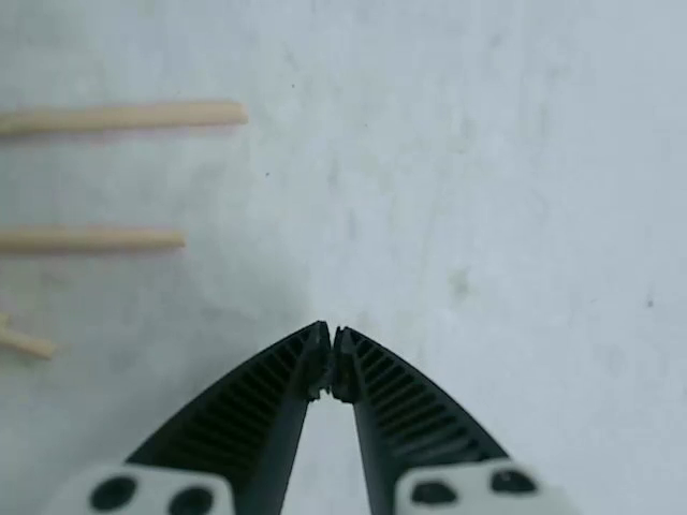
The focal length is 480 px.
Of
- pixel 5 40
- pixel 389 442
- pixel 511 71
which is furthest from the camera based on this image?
pixel 511 71

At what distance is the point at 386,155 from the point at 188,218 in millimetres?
64

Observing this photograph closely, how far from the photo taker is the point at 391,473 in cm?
8.2

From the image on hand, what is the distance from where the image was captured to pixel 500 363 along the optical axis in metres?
0.165

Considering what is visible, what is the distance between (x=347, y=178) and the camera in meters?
0.151

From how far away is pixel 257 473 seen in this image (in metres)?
0.082

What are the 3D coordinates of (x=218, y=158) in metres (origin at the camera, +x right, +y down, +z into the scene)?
(-0.039, -0.029, 0.140)

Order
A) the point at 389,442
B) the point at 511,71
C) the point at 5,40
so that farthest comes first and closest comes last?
the point at 511,71, the point at 5,40, the point at 389,442

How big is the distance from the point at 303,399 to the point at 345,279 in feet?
0.159

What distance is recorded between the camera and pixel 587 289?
17.7 cm

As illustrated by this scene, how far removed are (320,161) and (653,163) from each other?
0.132 metres

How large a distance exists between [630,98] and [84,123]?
0.188m

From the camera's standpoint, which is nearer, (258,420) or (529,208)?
(258,420)

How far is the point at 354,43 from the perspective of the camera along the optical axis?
0.153 metres

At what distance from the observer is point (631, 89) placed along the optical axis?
186 millimetres

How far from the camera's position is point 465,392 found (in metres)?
0.160

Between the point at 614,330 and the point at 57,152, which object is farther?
the point at 614,330

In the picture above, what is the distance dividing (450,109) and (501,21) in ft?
0.127

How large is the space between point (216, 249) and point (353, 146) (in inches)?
2.08

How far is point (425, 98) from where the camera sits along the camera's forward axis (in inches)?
6.31

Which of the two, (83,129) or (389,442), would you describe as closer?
(389,442)

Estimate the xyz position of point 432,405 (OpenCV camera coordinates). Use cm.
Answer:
(1.5, 3.0, 9.8)

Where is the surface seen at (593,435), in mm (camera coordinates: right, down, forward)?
(85, 64, 175)
